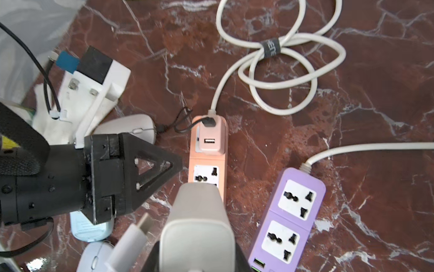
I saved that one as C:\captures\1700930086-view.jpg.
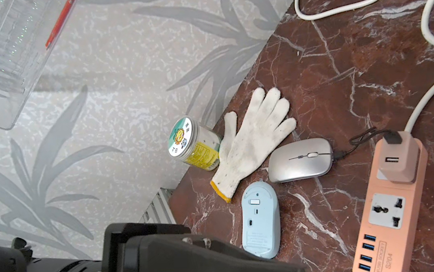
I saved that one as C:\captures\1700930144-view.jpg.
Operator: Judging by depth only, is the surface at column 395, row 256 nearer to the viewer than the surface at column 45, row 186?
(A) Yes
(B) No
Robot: A
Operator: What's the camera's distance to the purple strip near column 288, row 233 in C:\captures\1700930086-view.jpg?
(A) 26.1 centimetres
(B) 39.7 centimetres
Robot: A
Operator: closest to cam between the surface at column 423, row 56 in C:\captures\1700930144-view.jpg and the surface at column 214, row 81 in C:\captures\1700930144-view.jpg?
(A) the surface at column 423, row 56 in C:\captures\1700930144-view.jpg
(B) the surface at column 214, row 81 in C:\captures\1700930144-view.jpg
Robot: A
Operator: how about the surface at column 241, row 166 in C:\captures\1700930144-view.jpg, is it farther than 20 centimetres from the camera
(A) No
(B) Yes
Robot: B
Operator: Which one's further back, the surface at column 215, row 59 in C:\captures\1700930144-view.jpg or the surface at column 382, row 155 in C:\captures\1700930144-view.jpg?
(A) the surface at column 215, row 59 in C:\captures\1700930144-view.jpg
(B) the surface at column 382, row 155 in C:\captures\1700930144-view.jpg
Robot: A
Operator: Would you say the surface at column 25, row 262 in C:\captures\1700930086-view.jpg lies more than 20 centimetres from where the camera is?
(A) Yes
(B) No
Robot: A
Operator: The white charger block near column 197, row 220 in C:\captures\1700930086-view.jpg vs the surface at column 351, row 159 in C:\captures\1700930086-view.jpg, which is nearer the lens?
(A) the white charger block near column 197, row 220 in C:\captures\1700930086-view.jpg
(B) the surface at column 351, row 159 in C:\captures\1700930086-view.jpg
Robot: A
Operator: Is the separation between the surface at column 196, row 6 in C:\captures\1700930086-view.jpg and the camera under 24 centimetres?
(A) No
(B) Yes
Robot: A
